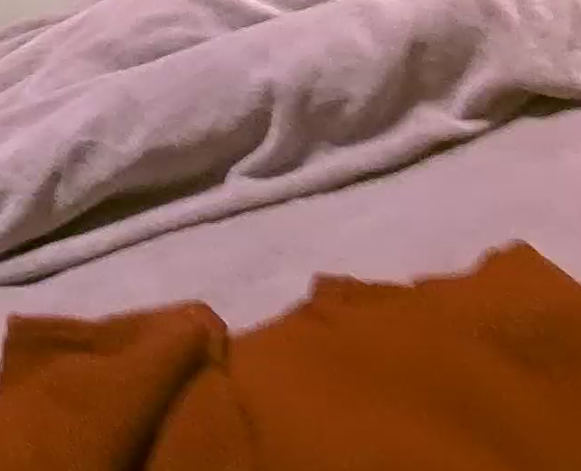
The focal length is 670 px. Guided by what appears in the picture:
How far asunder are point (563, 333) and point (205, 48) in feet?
1.25

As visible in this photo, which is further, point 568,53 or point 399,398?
point 568,53

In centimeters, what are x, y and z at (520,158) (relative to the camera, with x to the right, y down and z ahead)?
(15.5, -5.6, 43.7)

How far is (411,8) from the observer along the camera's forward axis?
1.641ft

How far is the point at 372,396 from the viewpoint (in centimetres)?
27.5

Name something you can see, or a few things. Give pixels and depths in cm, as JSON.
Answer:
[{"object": "crumpled purple duvet", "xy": [319, 50], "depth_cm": 50.1}]

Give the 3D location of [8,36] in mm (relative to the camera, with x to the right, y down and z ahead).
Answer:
(-415, -321, 942)

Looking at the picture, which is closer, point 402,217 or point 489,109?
point 402,217

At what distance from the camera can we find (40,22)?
0.96m

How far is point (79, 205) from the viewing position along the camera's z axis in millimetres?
534

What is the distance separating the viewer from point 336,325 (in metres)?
0.32

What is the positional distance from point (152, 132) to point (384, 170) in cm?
17.9

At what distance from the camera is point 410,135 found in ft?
1.61

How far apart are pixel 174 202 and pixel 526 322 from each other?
32.0 centimetres

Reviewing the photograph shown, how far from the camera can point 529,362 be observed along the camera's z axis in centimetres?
26.1

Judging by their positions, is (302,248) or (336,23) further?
(336,23)

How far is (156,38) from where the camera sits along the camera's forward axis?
2.146ft

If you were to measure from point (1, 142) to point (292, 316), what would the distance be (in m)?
0.38
